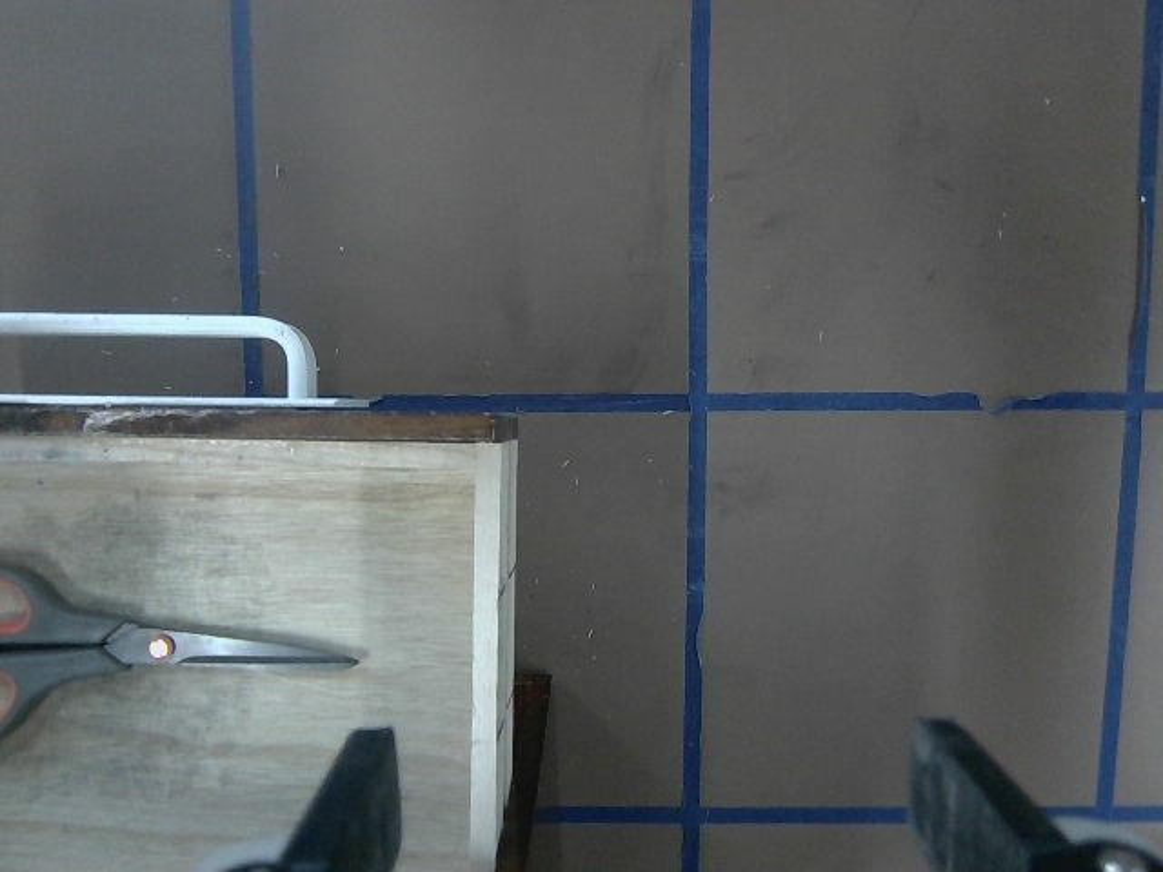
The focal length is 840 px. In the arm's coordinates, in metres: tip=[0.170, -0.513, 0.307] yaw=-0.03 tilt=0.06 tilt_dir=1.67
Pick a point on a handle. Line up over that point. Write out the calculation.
Handle: pixel (13, 322)
Spot straight below the gripper: (616, 517)
Gap right in the picture ≈ -0.227 m
Gap up in the picture ≈ 0.100 m
Picture right, in the arm's axes = (cos(yaw), sin(yaw)) = (cos(-0.03), sin(-0.03)) = (1.000, -0.030)
Picture up, in the arm's axes = (-sin(yaw), cos(yaw)) = (0.030, 1.000)
Move = gap right × picture right + gap up × picture up = -0.227 × (1.000, -0.030) + 0.100 × (0.030, 1.000) = (-0.224, 0.107) m
Goal = tip + move = (0.170, -0.513) + (-0.224, 0.107) = (-0.054, -0.406) m
Length of the move = √((-0.224)² + 0.107²) = 0.248 m
Lined up before moving (within 0.02 m)? 0.248 ≥ 0.02, so no
